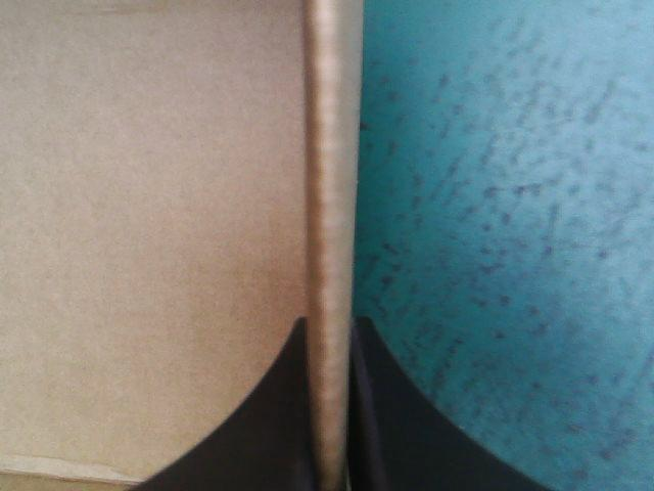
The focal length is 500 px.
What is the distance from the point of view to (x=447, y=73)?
17.8 cm

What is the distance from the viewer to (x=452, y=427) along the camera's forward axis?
7.5cm

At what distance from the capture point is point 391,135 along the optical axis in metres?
0.18

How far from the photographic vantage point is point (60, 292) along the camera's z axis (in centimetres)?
18.1

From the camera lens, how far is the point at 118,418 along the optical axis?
0.615 ft

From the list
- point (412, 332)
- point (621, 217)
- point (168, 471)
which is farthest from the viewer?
point (412, 332)

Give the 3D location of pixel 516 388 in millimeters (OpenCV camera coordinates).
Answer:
(62, 55, 167)

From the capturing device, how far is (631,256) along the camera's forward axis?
157 millimetres

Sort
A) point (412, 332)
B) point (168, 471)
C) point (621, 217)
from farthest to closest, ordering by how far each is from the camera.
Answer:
1. point (412, 332)
2. point (621, 217)
3. point (168, 471)

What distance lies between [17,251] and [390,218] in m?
0.13

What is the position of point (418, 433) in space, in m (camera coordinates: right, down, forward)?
(0.013, 0.030, 0.073)

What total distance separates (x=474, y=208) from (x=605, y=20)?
71mm

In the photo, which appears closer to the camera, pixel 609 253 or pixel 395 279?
pixel 609 253

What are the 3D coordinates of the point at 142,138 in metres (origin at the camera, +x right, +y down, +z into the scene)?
(-0.059, -0.027, 0.164)

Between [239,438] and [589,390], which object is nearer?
[239,438]

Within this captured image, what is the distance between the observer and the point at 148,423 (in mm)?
186

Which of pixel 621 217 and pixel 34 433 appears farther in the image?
pixel 34 433

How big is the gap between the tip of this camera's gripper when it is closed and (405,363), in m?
0.07

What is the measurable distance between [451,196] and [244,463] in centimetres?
13.0

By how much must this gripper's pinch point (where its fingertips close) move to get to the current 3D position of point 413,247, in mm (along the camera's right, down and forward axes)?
(30, -23, 58)

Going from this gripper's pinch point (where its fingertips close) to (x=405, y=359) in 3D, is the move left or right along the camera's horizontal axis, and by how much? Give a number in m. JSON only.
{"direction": "right", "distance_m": 0.027}

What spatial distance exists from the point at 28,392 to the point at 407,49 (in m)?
0.19

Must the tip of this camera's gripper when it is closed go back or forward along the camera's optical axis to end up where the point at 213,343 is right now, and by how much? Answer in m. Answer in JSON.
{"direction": "forward", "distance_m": 0.053}

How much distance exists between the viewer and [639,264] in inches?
6.14

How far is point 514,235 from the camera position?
0.554ft

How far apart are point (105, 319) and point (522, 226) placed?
147 millimetres
